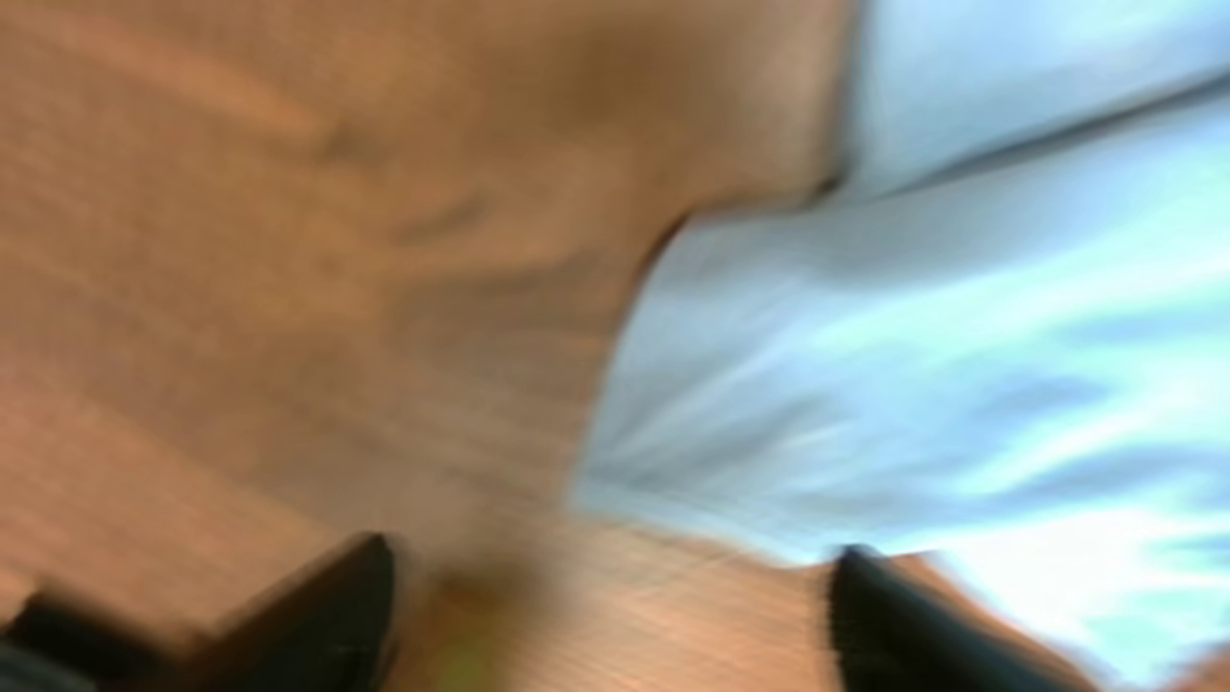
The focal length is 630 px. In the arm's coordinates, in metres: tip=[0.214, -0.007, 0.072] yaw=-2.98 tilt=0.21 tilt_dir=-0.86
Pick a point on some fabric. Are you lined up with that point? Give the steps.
Fabric: at (919, 375)
Spot straight below the gripper: (646, 392)
Gap right in the picture ≈ 0.069 m
Gap up in the picture ≈ 0.009 m
Picture right, in the arm's axes = (cos(yaw), sin(yaw)) = (cos(-2.98), sin(-2.98)) = (-0.987, -0.161)
Picture up, in the arm's axes = (-sin(yaw), cos(yaw)) = (0.161, -0.987)
Move = gap right × picture right + gap up × picture up = 0.069 × (-0.987, -0.161) + 0.009 × (0.161, -0.987) = (-0.067, -0.020) m
New position = tip + move = (0.214, -0.007) + (-0.067, -0.020) = (0.147, -0.027) m
Distance to move = √((-0.067)² + (-0.020)²) = 0.070 m
Lined up (within 0.02 m)? 0.070 ≥ 0.02, so no
